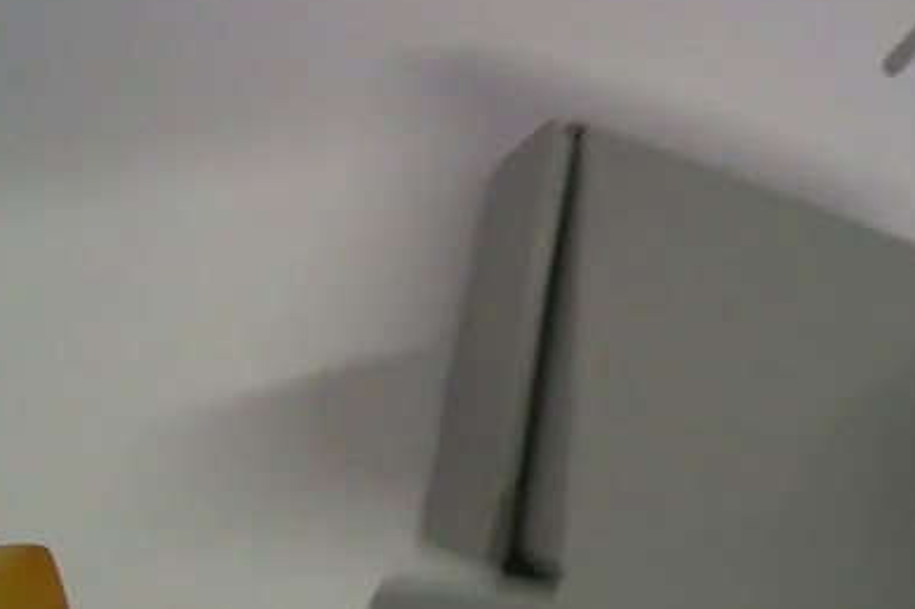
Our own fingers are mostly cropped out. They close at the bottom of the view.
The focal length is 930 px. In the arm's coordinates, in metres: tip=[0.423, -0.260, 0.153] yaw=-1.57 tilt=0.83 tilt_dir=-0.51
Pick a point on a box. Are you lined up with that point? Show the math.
Box: at (756, 459)
Where the gripper would land, going straight down: (226, 525)
Error right in the picture ≈ 0.099 m
Error up in the picture ≈ 0.014 m
Picture right, in the arm's axes = (cos(yaw), sin(yaw)) = (cos(-1.57), sin(-1.57)) = (0.001, -1.000)
Picture up, in the arm's axes = (-sin(yaw), cos(yaw)) = (1.000, 0.001)
Move = error right · picture right + error up · picture up = 0.099 · (0.001, -1.000) + 0.014 · (1.000, 0.001) = (0.014, -0.099) m
New position = tip + move = (0.423, -0.260) + (0.014, -0.099) = (0.437, -0.359) m
Distance to move = √(0.014² + (-0.099)²) = 0.100 m
Lined up (within 0.02 m)? 0.100 ≥ 0.02, so no
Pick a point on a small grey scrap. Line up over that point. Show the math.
Small grey scrap: at (911, 45)
Where the gripper would land, going straight down: (226, 525)
Error right in the picture ≈ 0.238 m
Error up in the picture ≈ 0.167 m
Picture right, in the arm's axes = (cos(yaw), sin(yaw)) = (cos(-1.57), sin(-1.57)) = (0.001, -1.000)
Picture up, in the arm's axes = (-sin(yaw), cos(yaw)) = (1.000, 0.001)
Move = error right · picture right + error up · picture up = 0.238 · (0.001, -1.000) + 0.167 · (1.000, 0.001) = (0.167, -0.238) m
New position = tip + move = (0.423, -0.260) + (0.167, -0.238) = (0.590, -0.498) m
Distance to move = √(0.167² + (-0.238)²) = 0.291 m
Lined up to begin with (within 0.02 m)? 0.291 ≥ 0.02, so no
